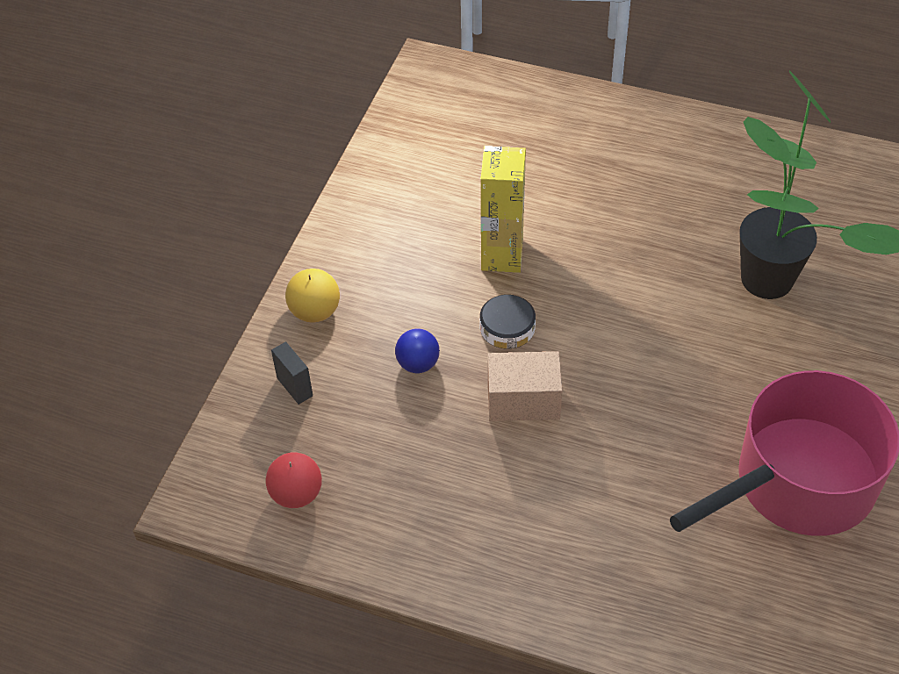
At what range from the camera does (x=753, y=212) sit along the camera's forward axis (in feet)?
6.860

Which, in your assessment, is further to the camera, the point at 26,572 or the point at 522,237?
the point at 26,572

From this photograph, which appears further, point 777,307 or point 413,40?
point 413,40

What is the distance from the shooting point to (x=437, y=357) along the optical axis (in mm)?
2023

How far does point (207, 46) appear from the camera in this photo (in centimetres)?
383.2

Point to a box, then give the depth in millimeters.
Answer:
(524, 386), 1939 millimeters

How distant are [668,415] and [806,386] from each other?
0.202 m

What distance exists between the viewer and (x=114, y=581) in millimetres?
2812

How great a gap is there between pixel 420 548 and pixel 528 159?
76.5cm

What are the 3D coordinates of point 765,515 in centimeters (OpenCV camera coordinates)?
(43.6, 24.7, 188.0)

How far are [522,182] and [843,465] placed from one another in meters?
0.612

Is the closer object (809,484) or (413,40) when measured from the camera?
(809,484)

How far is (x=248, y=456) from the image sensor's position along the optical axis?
196.3cm

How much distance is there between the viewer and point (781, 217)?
6.631 feet

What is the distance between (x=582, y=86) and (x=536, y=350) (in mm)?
598

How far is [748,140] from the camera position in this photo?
2334 mm

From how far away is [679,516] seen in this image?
5.650 ft

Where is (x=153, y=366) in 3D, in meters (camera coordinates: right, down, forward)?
(-0.685, 0.068, 3.149)
